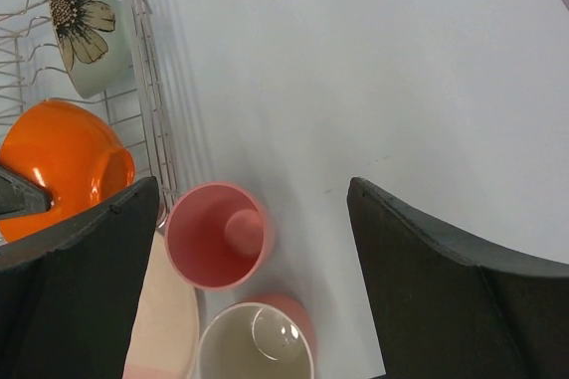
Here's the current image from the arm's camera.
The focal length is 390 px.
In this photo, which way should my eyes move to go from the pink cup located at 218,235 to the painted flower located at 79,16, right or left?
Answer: Left.
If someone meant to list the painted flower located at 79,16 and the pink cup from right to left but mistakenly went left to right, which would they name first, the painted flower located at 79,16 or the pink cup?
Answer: The painted flower.
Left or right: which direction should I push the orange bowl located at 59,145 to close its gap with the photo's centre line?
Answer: Right.
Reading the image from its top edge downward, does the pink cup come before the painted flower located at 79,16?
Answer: No.
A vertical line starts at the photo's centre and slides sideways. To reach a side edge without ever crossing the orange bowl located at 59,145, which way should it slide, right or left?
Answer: Right.
